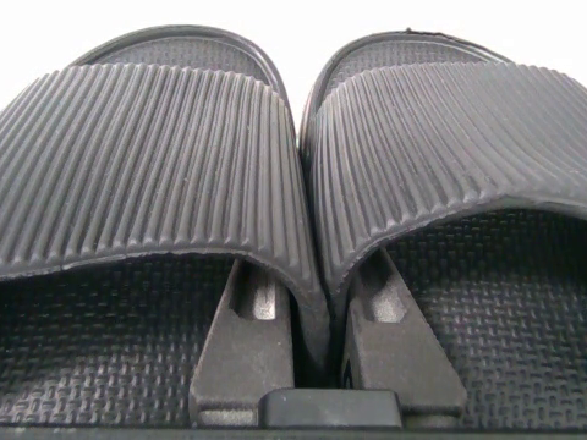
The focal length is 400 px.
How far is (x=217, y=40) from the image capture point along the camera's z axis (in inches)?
5.90

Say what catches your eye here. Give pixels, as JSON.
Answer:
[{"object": "black slippers", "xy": [169, 159]}]

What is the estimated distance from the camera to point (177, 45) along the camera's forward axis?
145 millimetres

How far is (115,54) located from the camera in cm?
13.9

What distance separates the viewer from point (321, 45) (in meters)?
0.45

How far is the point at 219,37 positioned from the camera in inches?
5.88
